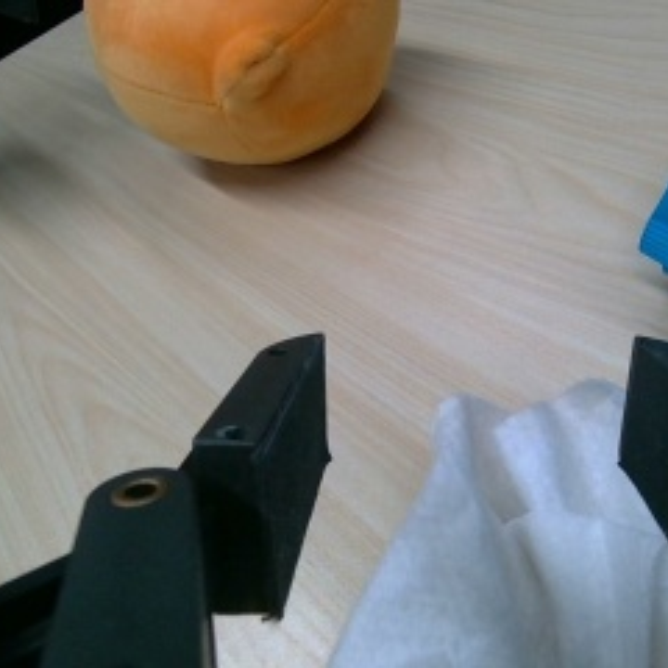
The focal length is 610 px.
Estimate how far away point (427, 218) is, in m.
0.24
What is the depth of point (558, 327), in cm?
19.4
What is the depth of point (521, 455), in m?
0.15
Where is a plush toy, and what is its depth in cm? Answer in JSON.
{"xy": [246, 76], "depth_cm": 22.7}
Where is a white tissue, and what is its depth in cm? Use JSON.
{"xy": [530, 577], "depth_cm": 12.9}
